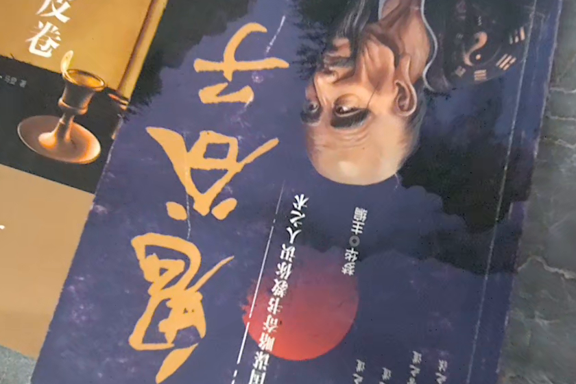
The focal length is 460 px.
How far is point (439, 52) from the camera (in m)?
0.165
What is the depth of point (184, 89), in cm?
17.9
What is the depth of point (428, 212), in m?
0.154
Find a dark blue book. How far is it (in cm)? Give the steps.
Pixel: (313, 228)
Edge pixels: (108, 148), (525, 218)
Apparent size = sqrt((525 - 108)^2 + (218 - 148)^2) = 423 px
True size: about 14.9 cm
Depth = focal length * true size / apparent size = 460 * 14.9 / 423 = 16.2 cm
